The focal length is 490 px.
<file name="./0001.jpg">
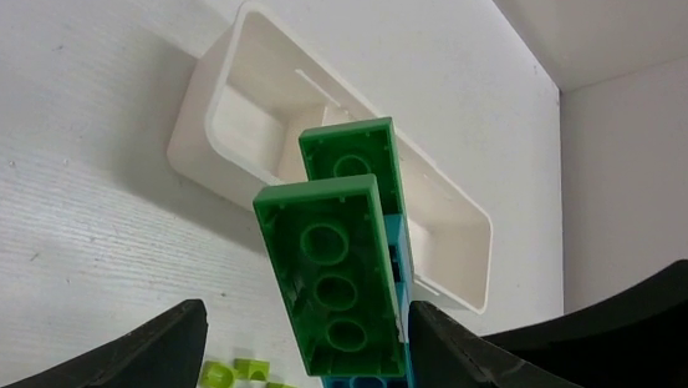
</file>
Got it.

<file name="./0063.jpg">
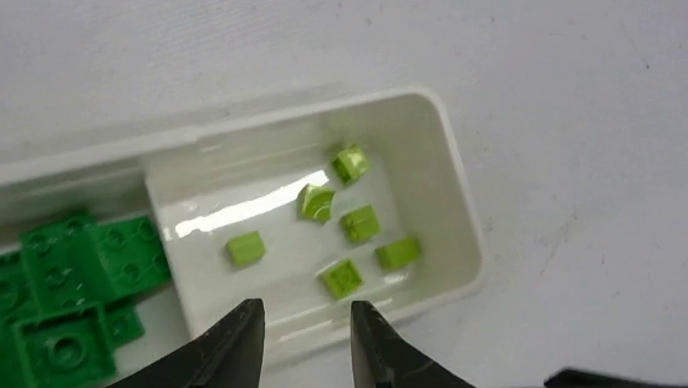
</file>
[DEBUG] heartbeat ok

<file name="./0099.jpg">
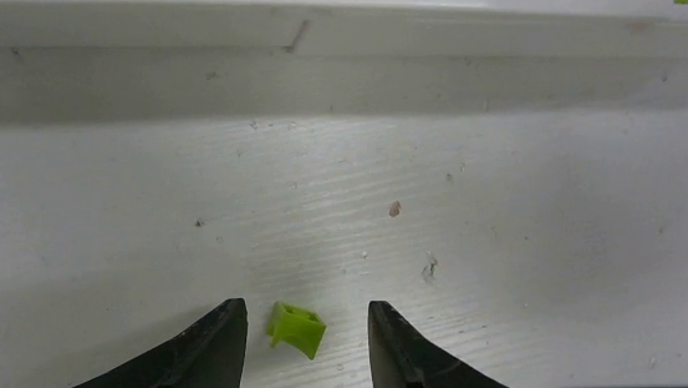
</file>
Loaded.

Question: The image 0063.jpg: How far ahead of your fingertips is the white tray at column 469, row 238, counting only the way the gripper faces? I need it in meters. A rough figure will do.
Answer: Along the tool axis, the white tray at column 469, row 238 sits beyond the tool tip by 0.07 m.

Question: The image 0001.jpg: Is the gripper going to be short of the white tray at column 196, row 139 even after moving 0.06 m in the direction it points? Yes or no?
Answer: yes

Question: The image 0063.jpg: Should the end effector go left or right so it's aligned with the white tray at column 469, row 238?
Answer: Measured against the claw, the white tray at column 469, row 238 lies right.

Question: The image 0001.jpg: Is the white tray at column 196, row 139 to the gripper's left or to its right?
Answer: With the gripper as reference, the white tray at column 196, row 139 sits to the left.

